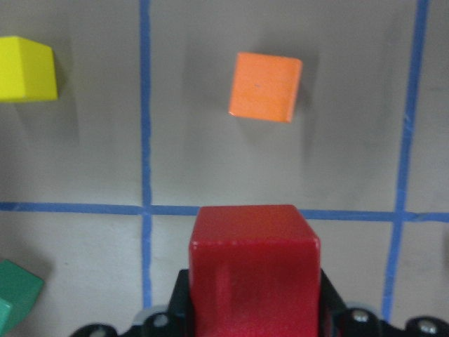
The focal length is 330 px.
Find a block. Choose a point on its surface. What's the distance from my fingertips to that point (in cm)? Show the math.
Where the fingertips would meet: pixel (249, 286), depth ≈ 16.0 cm
Block: pixel (255, 254), depth ≈ 12.2 cm
Ahead = object depth - fingertip depth = 12.2 - 16.0 = -3.8 cm
Right of the fingertips ≈ -0.1 cm
Down from the fingertips ≈ -2.6 cm
Total distance = sqrt(ahead^2 + right^2 + down^2) = sqrt((-3.8)^2 + (-0.1)^2 + (-2.6)^2) = 4.6 cm
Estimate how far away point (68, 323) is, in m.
0.356
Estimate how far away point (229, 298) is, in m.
0.123
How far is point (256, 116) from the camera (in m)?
0.257
